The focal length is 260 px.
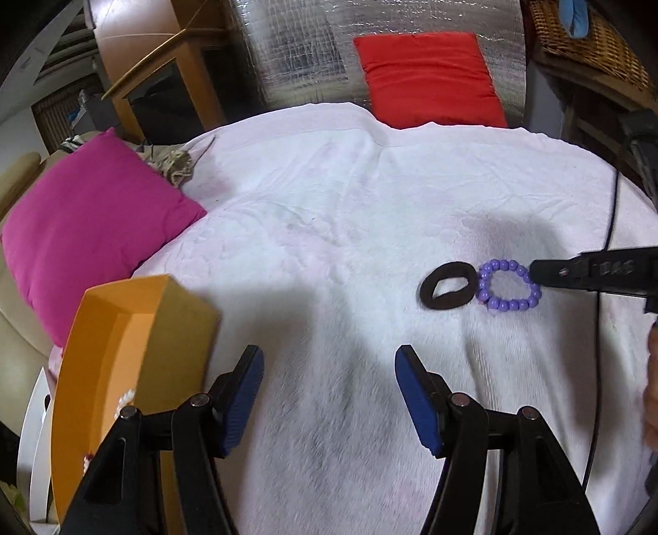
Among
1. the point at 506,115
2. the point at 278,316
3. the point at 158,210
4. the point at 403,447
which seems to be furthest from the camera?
the point at 506,115

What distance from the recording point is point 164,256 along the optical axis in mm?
342

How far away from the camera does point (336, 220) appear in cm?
28.2

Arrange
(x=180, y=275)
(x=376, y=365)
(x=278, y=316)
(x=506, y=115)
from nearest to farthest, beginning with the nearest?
(x=376, y=365) → (x=278, y=316) → (x=180, y=275) → (x=506, y=115)

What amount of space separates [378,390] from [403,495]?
75 mm

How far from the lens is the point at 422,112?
54.5 centimetres

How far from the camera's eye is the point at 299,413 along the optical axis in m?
0.15

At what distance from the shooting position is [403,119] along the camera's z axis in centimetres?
56.3

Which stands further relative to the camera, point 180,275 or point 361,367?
point 180,275

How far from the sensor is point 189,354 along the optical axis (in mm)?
161

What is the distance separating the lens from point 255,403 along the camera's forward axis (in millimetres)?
158

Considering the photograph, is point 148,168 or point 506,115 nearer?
point 148,168

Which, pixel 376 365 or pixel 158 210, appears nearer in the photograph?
pixel 376 365

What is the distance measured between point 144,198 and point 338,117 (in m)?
0.39

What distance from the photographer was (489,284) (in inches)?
7.07

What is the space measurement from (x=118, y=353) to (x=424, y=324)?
1.051 feet

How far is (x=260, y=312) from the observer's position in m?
0.21

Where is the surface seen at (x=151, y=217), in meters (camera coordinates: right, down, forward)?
(-0.294, -0.088, 0.347)

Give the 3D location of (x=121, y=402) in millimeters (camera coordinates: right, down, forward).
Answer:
(-198, 124, 158)

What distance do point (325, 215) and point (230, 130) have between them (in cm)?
40.8

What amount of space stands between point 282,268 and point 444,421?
0.671 ft

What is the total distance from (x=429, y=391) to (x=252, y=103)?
3.394 feet

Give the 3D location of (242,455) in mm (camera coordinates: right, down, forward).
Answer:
(-59, 126, 132)
